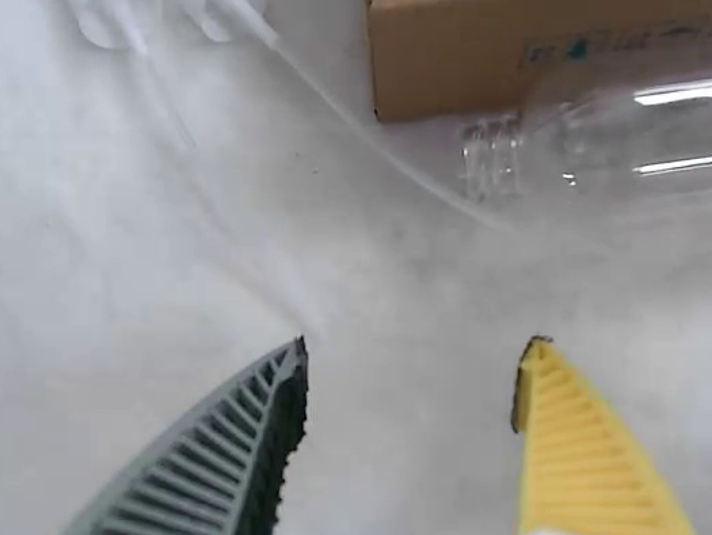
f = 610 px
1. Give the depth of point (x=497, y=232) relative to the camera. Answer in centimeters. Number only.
17.7
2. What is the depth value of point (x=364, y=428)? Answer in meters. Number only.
0.164
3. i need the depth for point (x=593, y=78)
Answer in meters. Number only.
0.171
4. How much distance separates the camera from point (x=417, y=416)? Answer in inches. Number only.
6.5
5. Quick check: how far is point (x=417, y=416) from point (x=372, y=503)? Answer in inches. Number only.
1.0
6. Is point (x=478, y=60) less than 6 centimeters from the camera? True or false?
False.
